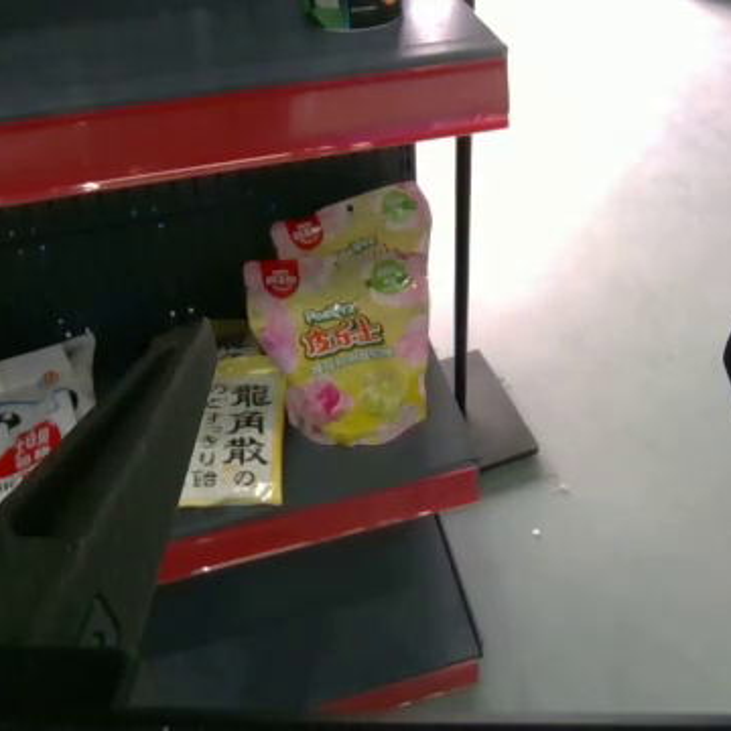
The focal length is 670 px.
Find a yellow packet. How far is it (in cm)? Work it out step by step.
Position in the image: (334, 305)
Opposite edges: (268, 355), (428, 344)
Apparent size = √((428 − 268)² + (355 − 344)²) = 160 px
True size ≈ 15.7 cm
Distance from the camera = focal length × true size ÷ apparent size = 670 × 15.7 ÷ 160 = 65.7 cm
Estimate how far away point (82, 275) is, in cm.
77.4
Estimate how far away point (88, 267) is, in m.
0.770
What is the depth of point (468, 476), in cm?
70.7
